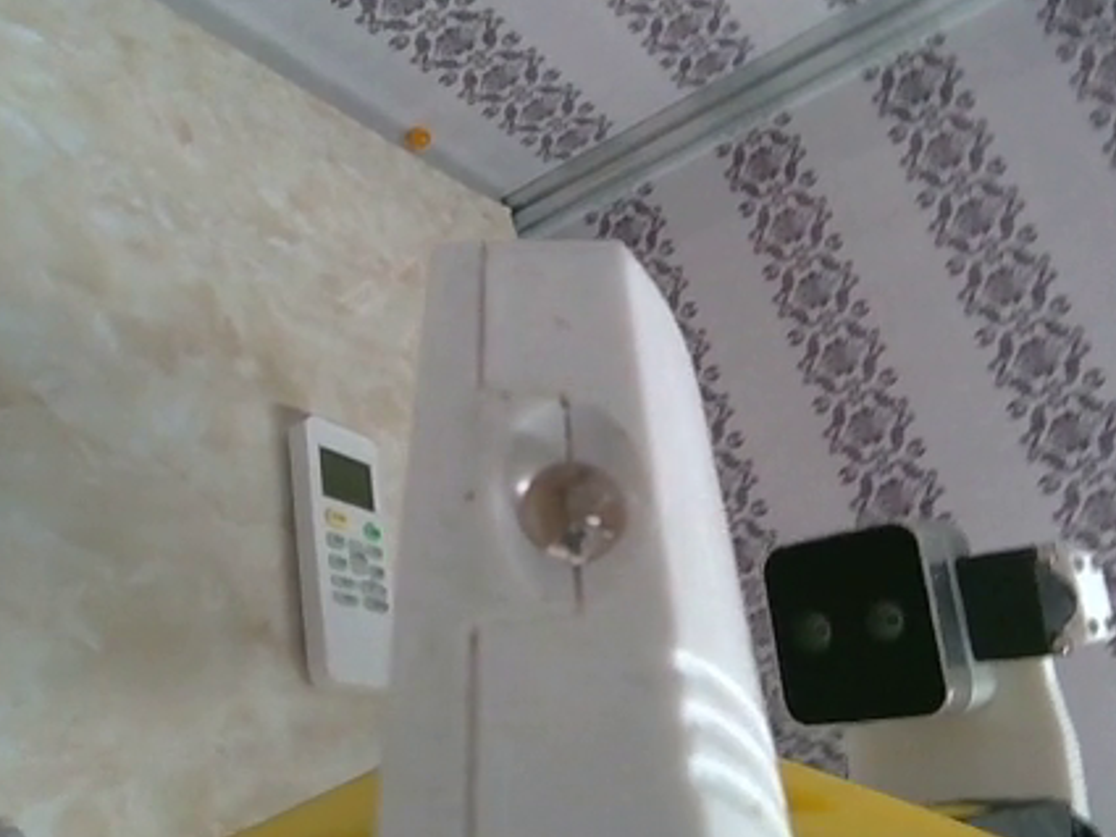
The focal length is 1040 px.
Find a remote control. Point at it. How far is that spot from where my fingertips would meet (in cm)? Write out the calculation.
Where the fingertips would meet: pixel (627, 792), depth ≈ 9.4 cm
Remote control: pixel (340, 544), depth ≈ 48.3 cm
Ahead = object depth - fingertip depth = 48.3 - 9.4 = 38.9 cm
Right of the fingertips ≈ -13.1 cm
Down from the fingertips ≈ 2.6 cm
Straight-line distance = √(ahead² + right² + down²) = √(38.9² + (-13.1)² + 2.6²) = 41.1 cm
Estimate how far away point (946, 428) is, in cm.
77.6
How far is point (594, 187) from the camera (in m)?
0.913
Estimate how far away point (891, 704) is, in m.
0.220
